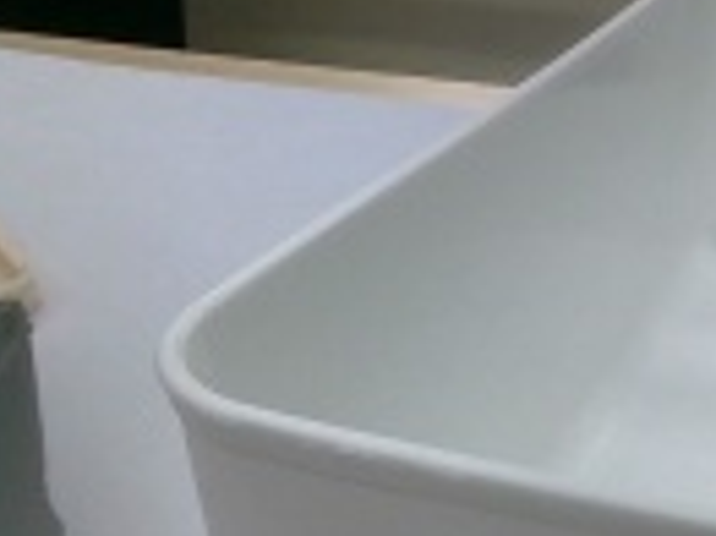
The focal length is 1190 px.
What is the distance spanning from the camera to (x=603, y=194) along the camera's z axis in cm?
28.1

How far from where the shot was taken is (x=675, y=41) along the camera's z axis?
320 millimetres

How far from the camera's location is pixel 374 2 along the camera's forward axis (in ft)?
5.860

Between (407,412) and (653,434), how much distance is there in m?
0.101

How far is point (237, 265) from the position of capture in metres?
0.399

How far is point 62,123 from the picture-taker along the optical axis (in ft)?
1.792

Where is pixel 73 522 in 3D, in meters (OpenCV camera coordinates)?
(-0.063, 0.058, 0.279)

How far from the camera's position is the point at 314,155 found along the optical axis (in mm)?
487

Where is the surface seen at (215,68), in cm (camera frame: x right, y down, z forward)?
(-7.8, -11.4, 69.2)

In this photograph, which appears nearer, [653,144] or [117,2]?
[653,144]

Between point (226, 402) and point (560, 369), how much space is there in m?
0.157

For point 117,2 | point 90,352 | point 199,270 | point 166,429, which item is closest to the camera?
point 166,429

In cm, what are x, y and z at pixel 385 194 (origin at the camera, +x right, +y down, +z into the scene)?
(0.5, -1.2, 18.8)

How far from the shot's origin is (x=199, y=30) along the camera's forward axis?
1.972 m

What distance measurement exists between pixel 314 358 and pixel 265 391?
0.042 ft

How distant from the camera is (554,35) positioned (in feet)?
5.441

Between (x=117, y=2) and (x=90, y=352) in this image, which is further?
(x=117, y=2)

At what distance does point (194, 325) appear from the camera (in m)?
0.151

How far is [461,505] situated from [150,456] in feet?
0.630

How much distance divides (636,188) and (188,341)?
0.608 ft

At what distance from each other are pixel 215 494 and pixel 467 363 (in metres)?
0.095

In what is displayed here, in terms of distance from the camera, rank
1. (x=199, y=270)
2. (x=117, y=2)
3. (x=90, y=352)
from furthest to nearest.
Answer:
(x=117, y=2), (x=199, y=270), (x=90, y=352)

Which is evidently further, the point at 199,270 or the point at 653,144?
the point at 199,270
